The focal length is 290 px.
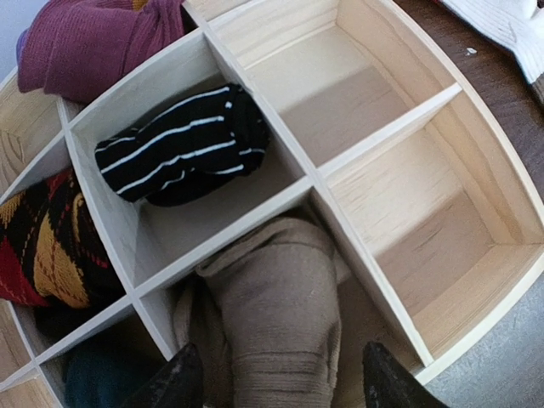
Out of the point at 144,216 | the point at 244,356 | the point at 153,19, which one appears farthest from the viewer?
the point at 144,216

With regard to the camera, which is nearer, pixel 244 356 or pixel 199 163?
pixel 244 356

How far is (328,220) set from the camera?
110 millimetres

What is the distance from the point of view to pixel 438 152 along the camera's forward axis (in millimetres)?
145

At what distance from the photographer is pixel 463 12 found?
14.3 centimetres

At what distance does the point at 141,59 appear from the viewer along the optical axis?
11.7cm

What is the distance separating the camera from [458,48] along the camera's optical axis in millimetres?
154

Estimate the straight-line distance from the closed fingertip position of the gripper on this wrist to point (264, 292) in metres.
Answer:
0.025

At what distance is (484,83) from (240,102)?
17.0cm

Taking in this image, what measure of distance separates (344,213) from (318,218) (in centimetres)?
2.5

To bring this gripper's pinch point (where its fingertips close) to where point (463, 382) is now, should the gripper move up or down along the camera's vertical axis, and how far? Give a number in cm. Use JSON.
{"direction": "down", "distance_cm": 5.3}

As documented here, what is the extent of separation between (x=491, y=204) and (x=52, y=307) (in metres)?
0.236

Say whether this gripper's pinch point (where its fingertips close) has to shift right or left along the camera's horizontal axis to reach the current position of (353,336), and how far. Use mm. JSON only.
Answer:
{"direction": "right", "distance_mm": 37}

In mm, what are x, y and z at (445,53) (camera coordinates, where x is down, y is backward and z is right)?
(-109, -154, 114)

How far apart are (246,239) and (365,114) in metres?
0.100

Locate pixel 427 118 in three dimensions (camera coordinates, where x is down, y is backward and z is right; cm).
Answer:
(-4.6, -12.4, 7.3)

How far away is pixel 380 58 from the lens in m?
0.144

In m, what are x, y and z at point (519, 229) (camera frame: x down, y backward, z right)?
(0.009, -0.111, 0.122)

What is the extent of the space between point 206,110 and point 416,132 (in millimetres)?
115

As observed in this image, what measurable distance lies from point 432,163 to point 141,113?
16.1cm

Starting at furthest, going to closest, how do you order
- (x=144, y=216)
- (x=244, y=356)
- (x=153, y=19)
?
(x=144, y=216), (x=153, y=19), (x=244, y=356)

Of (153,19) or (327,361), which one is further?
(153,19)

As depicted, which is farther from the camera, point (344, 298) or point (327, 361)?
point (344, 298)

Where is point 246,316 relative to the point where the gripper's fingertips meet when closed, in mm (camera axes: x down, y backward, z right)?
(-16, -2, -13)

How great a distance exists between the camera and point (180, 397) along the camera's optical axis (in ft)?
0.231

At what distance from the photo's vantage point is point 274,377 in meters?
0.086

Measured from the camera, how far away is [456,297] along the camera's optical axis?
4.80 inches
